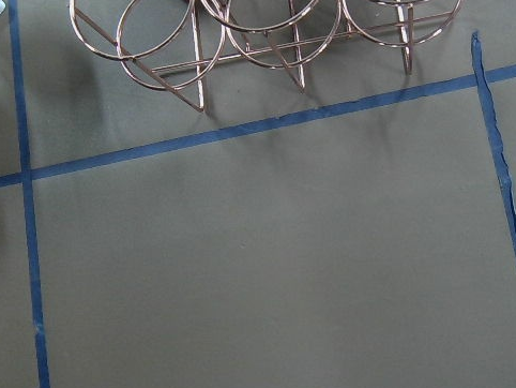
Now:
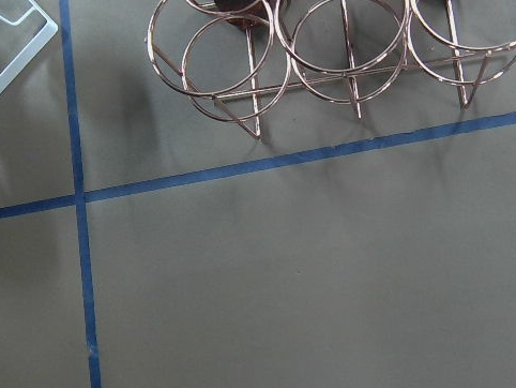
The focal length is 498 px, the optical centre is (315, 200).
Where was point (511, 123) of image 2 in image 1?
[456, 89]
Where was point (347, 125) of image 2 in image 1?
[291, 96]
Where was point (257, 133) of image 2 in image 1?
[200, 105]
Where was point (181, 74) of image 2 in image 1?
[115, 43]
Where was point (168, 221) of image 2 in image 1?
[113, 197]
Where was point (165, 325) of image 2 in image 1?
[110, 301]
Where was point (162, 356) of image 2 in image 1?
[107, 333]
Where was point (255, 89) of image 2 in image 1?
[199, 61]
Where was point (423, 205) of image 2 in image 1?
[367, 174]
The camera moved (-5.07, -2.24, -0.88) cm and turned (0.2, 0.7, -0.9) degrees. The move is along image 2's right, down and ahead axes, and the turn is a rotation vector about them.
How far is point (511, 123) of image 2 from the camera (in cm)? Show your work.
Same point in image 1: (456, 89)
Lens distortion: small
Corrected for the turn = (456, 89) rotated by (-0.2, -0.7, 0.9) degrees = (451, 93)
Parallax in x = 451 - 511 = -60 px
Pixels from centre = 451 - 315 = 136 px
Depth = (focal length × move right - pixels from centre × move ahead) / parallax = (498 × (-5.07) - 136 × (-0.88)) / (-60) = (-2524.86 - (-119.68)) / (-60) = -2405.18 / (-60) = 40.1 cm
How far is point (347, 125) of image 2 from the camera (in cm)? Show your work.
Same point in image 1: (291, 96)
Lens distortion: small
Corrected for the turn = (291, 96) rotated by (-0.2, -0.7, 0.9) degrees = (287, 97)
Parallax in x = 287 - 347 = -60 px
Pixels from centre = 287 - 315 = -28 px
Depth = (focal length × move right - pixels from centre × move ahead) / parallax = (498 × (-5.07) - (-28) × (-0.88)) / (-60) = (-2524.86 - 24.64) / (-60) = -2549.5 / (-60) = 42.5 cm
